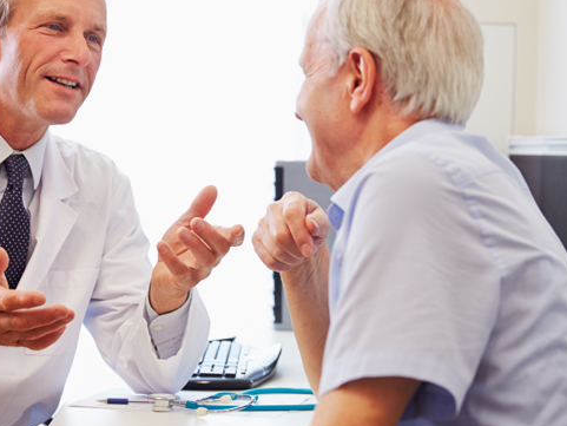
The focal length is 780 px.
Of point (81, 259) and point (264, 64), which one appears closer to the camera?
point (81, 259)

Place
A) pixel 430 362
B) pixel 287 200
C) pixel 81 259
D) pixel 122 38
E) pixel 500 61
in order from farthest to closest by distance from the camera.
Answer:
1. pixel 122 38
2. pixel 500 61
3. pixel 81 259
4. pixel 287 200
5. pixel 430 362

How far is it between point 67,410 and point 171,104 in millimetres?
1643

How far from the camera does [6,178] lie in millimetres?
1386

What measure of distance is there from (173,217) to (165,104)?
0.39 meters

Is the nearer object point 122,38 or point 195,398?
point 195,398

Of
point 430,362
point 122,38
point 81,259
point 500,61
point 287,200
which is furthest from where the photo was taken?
point 122,38

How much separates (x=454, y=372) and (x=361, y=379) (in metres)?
0.08

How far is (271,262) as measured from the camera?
113 cm

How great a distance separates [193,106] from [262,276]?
64cm

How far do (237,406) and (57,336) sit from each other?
31 cm

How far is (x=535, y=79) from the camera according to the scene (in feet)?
7.16

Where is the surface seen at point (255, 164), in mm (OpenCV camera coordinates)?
(-100, -167, 2688)

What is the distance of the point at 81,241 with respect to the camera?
144 centimetres

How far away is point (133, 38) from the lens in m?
2.63

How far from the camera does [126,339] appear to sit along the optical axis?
1353mm

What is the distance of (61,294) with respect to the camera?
1.39 meters

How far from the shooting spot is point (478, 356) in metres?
0.68

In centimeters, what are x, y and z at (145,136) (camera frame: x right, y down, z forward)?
(-48, -26, 265)

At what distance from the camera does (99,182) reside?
59.9 inches

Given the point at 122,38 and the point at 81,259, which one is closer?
the point at 81,259

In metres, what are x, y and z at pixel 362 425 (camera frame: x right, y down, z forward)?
(0.06, 0.18, 0.65)

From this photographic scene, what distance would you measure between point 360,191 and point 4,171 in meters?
0.87
